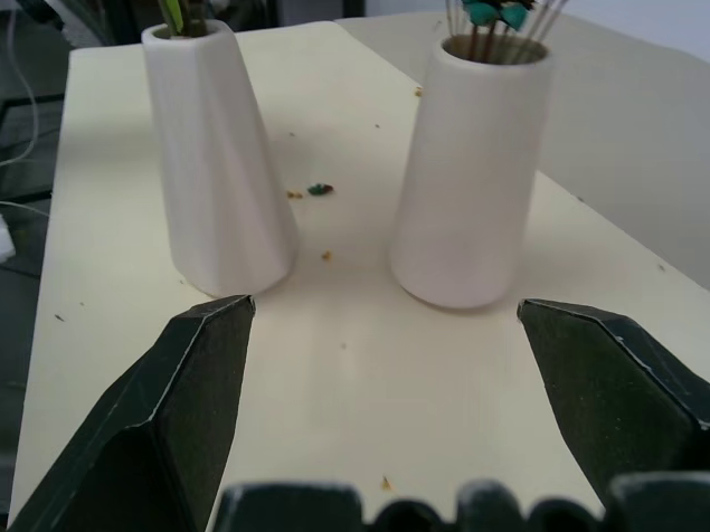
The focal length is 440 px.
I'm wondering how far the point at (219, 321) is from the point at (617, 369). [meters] 0.067 meters
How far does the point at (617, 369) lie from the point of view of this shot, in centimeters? 7.0 centimeters
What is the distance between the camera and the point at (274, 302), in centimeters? 28.0 centimeters
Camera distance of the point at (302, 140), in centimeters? 44.5 centimeters
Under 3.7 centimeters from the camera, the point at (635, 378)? No
